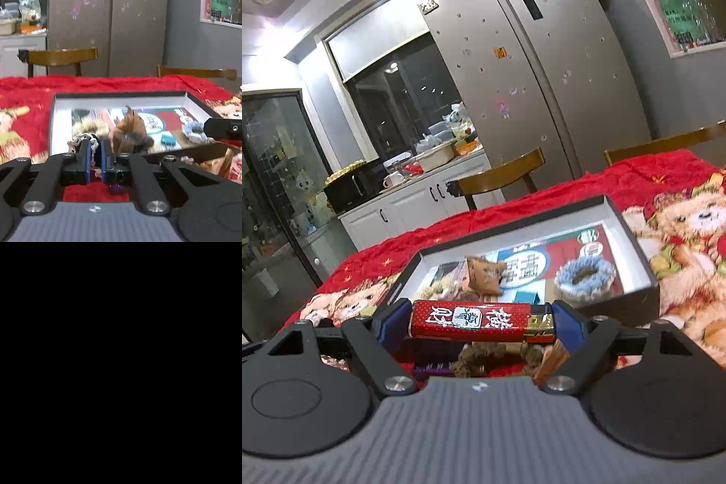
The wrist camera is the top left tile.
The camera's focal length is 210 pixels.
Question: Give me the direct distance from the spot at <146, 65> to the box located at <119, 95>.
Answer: Estimated: 125 cm.

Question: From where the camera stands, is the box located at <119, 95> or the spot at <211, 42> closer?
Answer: Closer: the box located at <119, 95>

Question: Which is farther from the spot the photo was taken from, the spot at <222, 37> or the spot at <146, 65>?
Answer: the spot at <146, 65>

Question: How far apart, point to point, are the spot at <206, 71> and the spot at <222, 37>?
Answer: Around 39 cm.

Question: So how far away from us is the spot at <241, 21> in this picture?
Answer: I'd say 108 cm.

